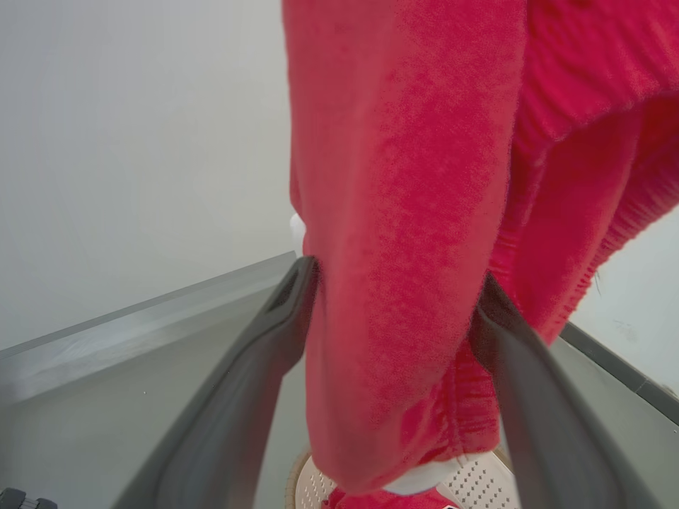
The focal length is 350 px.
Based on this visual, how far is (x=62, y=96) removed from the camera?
57.3cm

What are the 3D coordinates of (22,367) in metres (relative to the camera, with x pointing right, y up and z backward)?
(-0.564, -0.201, -0.631)

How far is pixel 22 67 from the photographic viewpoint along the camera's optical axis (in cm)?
51.0

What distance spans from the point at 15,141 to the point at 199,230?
0.289 meters

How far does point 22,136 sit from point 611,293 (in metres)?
1.010

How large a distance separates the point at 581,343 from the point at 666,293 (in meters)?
0.202

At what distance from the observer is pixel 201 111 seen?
2.120 feet

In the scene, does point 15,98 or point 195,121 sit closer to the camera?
point 15,98

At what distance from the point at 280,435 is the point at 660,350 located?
0.680m

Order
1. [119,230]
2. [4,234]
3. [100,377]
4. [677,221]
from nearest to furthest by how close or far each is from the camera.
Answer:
[677,221], [4,234], [100,377], [119,230]

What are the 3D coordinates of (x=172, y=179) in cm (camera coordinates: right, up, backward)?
(-31.5, 14.1, -70.1)

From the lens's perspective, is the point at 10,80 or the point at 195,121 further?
the point at 195,121

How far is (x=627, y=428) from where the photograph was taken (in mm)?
567

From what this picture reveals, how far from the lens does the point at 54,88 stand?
22.07 inches

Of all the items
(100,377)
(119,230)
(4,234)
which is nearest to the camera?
(4,234)

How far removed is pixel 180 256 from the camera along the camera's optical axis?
0.718m

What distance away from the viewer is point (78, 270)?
654 mm

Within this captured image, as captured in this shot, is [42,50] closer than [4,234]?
Yes

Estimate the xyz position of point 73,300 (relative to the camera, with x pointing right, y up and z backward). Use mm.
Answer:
(-484, -85, -661)

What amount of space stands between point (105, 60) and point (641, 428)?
1.137 metres

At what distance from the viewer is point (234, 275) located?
769mm

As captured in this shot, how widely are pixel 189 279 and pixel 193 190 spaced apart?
7.04 inches

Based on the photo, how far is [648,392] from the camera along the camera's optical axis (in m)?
0.575
